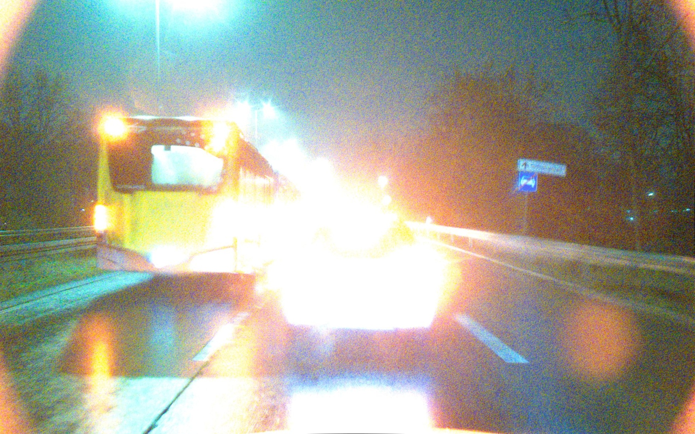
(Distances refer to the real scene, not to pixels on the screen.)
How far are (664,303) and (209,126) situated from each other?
834 cm

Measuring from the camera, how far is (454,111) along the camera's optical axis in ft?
111

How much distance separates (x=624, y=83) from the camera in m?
25.3

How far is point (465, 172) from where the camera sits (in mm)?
42741

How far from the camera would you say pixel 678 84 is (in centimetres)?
3050

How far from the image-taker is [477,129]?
31781mm

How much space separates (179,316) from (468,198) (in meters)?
34.4

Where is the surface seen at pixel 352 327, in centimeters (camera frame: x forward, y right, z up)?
(626, -1, -116)

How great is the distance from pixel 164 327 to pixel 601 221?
50.2m

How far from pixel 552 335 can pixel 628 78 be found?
21.1 metres

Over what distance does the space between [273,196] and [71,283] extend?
22.4 feet

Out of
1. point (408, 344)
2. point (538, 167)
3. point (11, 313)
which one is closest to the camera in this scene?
point (408, 344)

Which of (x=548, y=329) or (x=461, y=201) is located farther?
(x=461, y=201)

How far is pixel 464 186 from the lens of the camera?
45.4 meters

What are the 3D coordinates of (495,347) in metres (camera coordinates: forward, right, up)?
(6.87, 1.67, -1.50)

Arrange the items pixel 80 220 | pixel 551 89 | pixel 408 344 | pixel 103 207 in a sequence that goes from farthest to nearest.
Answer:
1. pixel 80 220
2. pixel 551 89
3. pixel 103 207
4. pixel 408 344

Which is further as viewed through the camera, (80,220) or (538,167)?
(80,220)

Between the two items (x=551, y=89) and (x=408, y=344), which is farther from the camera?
(x=551, y=89)

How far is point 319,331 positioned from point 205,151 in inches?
209

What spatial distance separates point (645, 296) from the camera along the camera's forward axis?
10587mm

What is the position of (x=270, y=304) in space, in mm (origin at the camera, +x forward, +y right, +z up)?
(9782, -1385, -1456)

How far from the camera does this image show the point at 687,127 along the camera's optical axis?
102 feet

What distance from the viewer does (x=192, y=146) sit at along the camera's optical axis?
1036 cm
